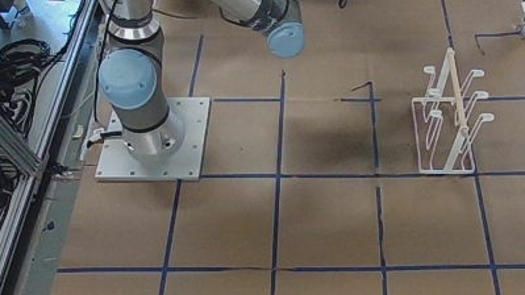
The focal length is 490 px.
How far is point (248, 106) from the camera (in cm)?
129.2
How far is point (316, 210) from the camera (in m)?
1.135
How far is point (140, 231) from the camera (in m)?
1.110
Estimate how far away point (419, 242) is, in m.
1.090
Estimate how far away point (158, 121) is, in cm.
111.9
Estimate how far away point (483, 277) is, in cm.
104.8
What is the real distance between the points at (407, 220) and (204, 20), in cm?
86.3
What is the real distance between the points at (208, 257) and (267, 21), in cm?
51.4
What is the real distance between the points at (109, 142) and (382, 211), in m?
0.699
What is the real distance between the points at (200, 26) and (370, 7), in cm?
51.2
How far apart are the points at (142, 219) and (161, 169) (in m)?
0.134
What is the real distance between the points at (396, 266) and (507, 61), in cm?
70.3
